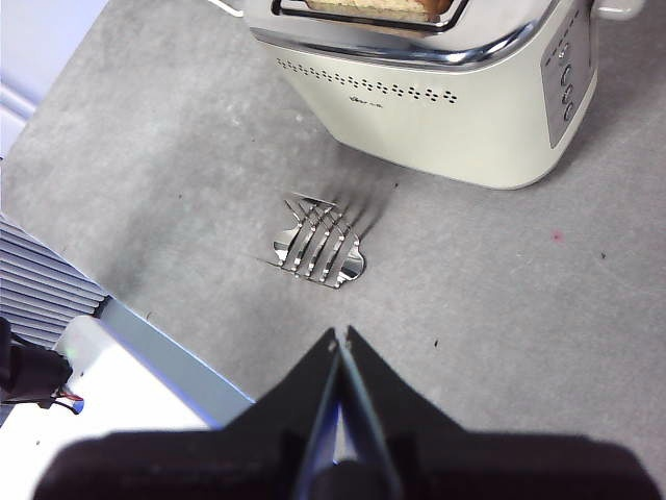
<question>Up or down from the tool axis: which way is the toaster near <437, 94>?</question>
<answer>You'd move up.</answer>
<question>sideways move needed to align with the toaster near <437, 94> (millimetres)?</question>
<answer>About 63 millimetres right, I think.</answer>
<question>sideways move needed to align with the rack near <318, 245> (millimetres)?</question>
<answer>About 24 millimetres left, I think.</answer>
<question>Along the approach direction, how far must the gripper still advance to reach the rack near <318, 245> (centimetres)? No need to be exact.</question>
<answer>35 centimetres along the approach axis.</answer>
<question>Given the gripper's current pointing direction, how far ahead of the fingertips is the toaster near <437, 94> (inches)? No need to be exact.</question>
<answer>It's 9 inches.</answer>
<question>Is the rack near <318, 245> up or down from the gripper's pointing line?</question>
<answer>Move down.</answer>
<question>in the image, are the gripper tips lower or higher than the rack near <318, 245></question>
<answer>In the image, the gripper tips appear lower than the rack near <318, 245>.</answer>
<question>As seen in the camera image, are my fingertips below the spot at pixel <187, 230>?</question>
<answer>Yes.</answer>
